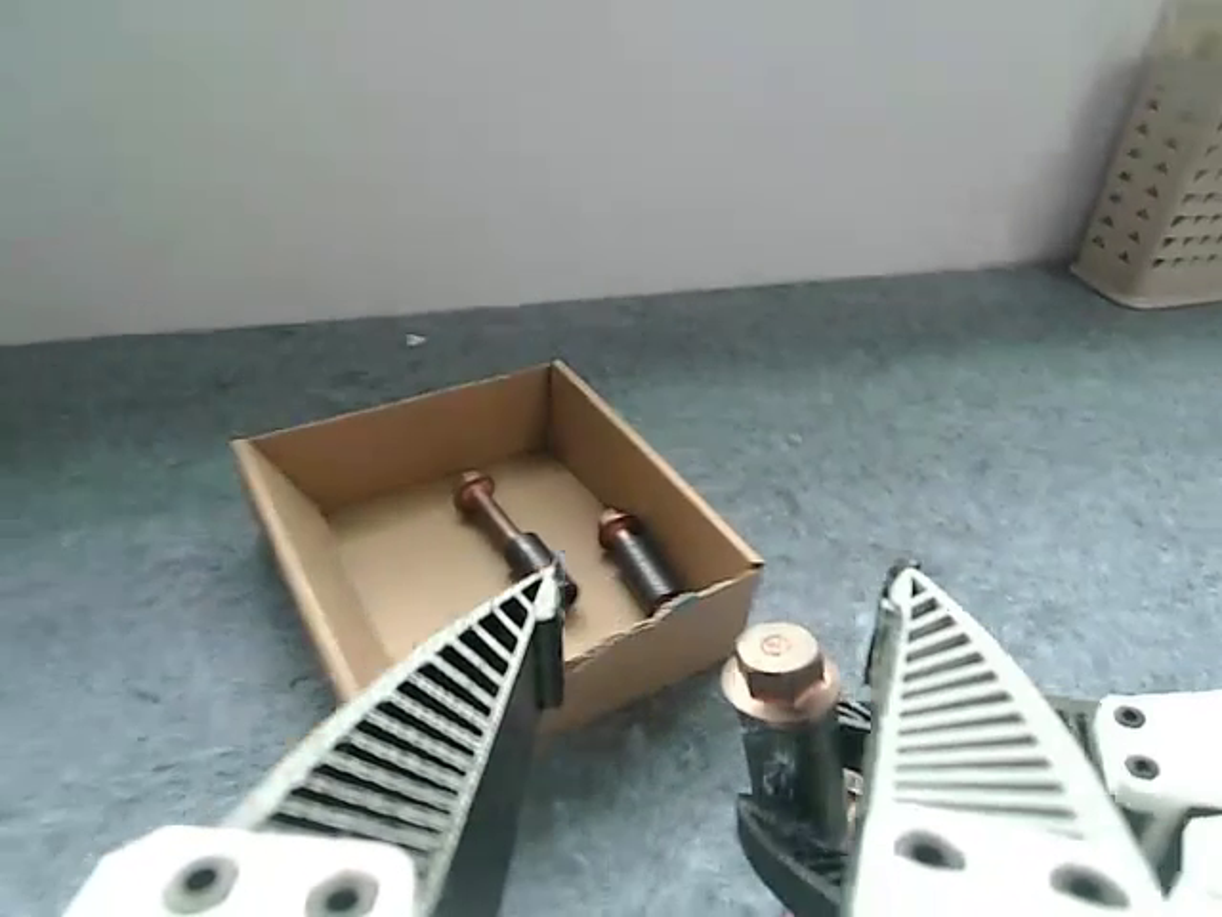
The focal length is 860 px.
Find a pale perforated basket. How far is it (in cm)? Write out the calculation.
Location: (1165, 172)
Endpoints: (1146, 52), (1146, 308)
Size in the image = 308 - 52 = 256 px
True size ≈ 16.8 cm
Distance = focal length * true size / size in the image = 860 * 16.8 / 256 = 56.4 cm
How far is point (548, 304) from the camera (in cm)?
54.5
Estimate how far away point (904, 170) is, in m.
0.56
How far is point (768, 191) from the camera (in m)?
0.55
